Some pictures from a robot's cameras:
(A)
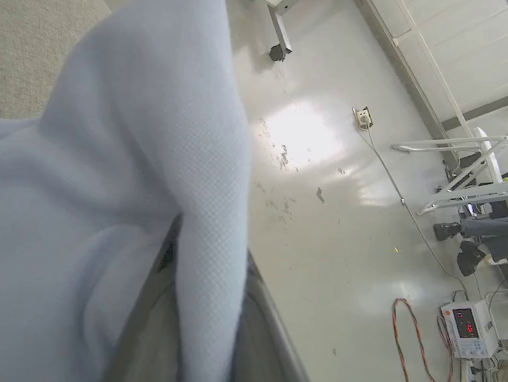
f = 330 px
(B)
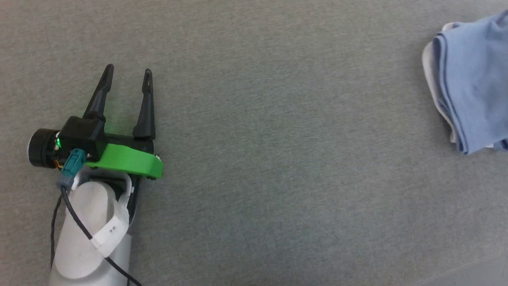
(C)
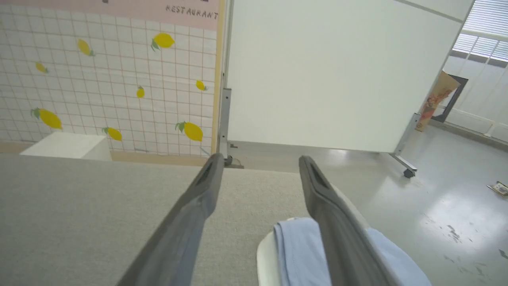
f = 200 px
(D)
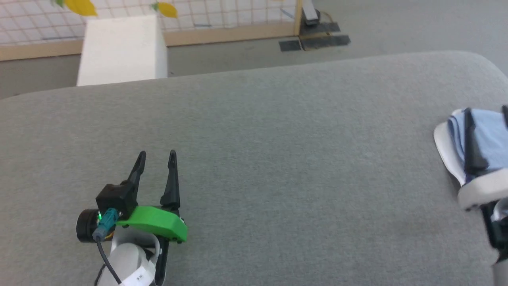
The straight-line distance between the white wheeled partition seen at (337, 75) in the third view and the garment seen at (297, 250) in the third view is 3.2 feet.
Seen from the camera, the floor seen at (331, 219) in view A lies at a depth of 4.0 feet.
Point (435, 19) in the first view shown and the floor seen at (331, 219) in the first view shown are 6.9 feet apart.
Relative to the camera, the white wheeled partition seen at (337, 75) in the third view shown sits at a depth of 3.3 feet.
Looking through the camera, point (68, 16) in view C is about 2.1 feet away.
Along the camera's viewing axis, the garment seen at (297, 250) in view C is 0.8 feet out.
